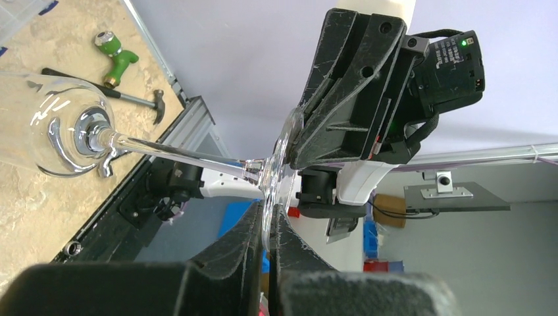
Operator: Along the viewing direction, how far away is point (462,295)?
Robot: About 2.49 metres.
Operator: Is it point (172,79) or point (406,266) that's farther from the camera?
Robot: Point (406,266).
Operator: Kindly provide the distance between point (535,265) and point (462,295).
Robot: About 0.70 metres.
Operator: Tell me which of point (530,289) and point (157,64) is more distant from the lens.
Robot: Point (530,289).
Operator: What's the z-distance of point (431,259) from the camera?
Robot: About 2.80 metres.
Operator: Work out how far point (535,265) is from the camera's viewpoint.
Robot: About 2.50 metres.
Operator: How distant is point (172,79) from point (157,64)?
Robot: About 0.08 metres.
